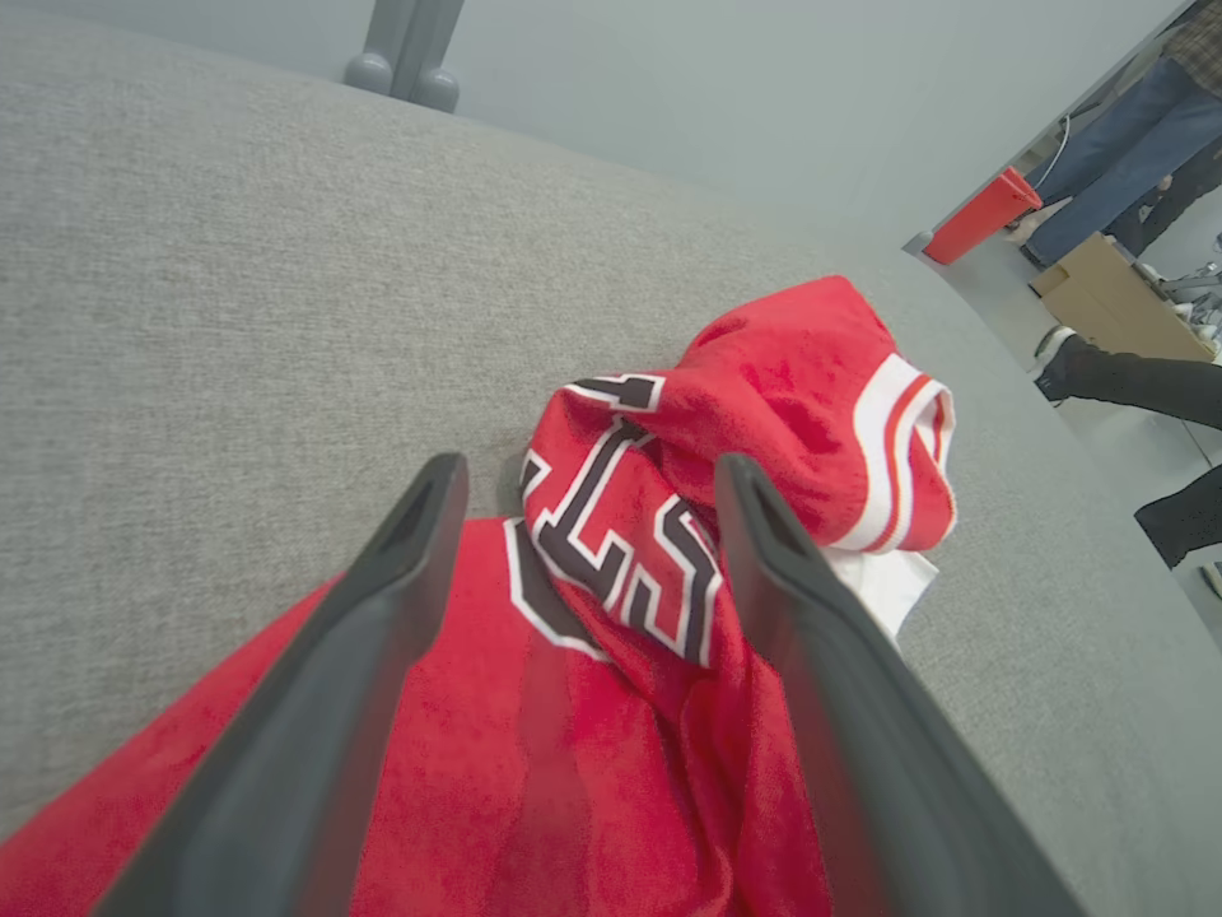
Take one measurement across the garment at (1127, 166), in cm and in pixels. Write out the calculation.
True size ≈ 34.2 cm
Endpoints: (1094, 122), (1146, 191)
Size in the image = sqrt((1146 - 1094)^2 + (191 - 122)^2) = 86 px
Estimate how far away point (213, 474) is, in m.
0.141
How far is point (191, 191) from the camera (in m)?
0.185
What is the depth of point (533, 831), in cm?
11.7
